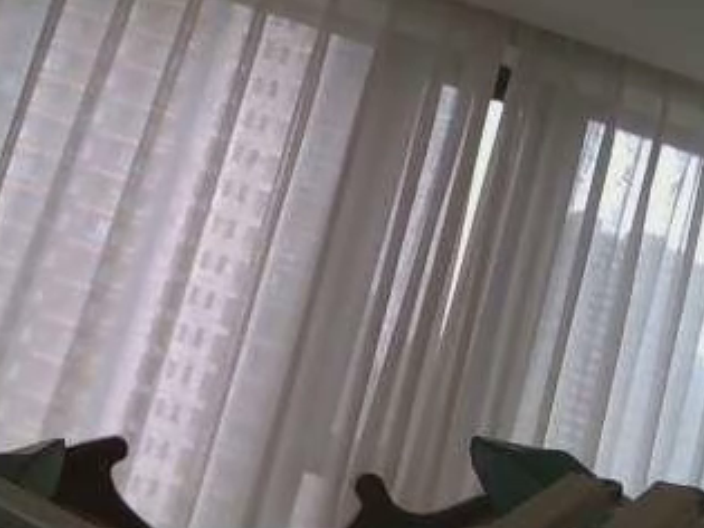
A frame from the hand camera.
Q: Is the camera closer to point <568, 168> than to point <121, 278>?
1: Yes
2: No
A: 2
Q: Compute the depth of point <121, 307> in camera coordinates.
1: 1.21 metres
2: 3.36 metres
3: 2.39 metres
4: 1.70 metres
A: 3
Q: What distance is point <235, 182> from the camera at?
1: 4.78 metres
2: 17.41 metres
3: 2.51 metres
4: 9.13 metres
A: 3
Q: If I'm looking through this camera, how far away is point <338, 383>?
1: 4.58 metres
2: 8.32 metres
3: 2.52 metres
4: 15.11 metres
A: 3
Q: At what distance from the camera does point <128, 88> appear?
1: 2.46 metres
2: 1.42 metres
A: 1
